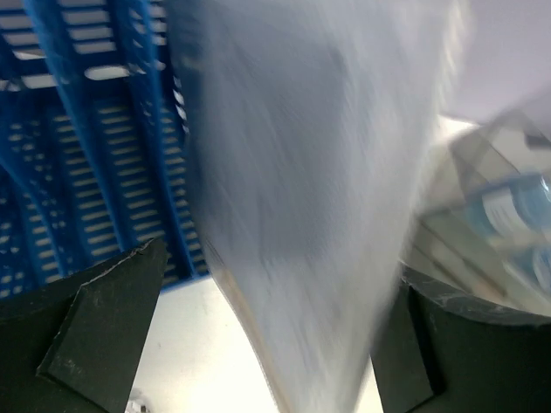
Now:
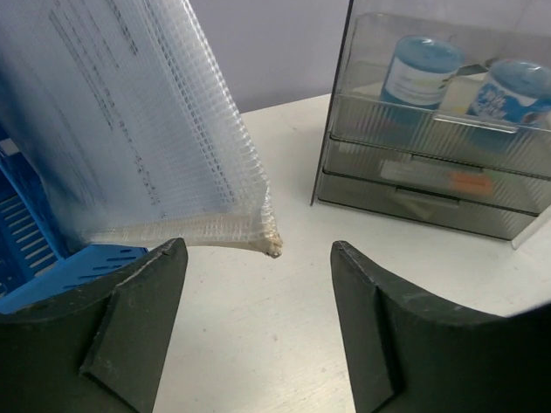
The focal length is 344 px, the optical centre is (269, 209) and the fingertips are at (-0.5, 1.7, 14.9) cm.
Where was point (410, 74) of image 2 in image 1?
[509, 212]
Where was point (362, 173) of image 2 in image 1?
[417, 243]
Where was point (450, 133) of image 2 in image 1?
[493, 256]
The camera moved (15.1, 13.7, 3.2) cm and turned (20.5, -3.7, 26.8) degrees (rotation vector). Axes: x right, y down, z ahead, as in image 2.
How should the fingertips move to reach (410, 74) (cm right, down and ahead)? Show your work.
Match in image 1: (509, 212)
Lens distortion: small
Without the rotation = (509, 212) rotated by (-20.5, 3.7, -26.8) degrees = (548, 214)
Shift in y = 214 − 74 = 140 px
Pixels from centre = 214 − 209 = 5 px
Depth = (focal length × move down − pixels from centre × move ahead) / shift = (344 × 13.7 − 5 × 3.2) / 140 = (4712.8 − 16) / 140 = 4696.8 / 140 = 33.5 cm
Right of the camera ≈ 13.9 cm
Down from the camera ≈ -13.3 cm
Offset = (right, down, depth) − fingertips = (13.9, -13.3, 33.5) − (-0.5, 1.7, 14.9) = (14.4, -15.0, 18.6) cm
If I closed now, would that point be between the fingertips? no
